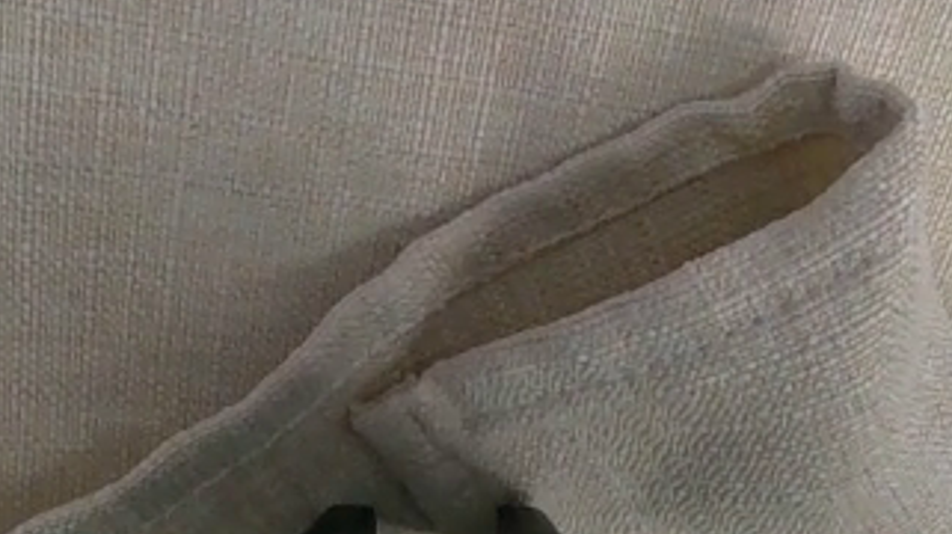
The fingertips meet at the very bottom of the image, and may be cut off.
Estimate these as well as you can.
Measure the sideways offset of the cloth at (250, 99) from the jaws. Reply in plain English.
With respect to the gripper tips, the lateral displacement of the cloth is 18 millimeters to the left.

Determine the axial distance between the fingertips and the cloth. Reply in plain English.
The approach depth from the fingertips to the cloth is about 21 millimeters.

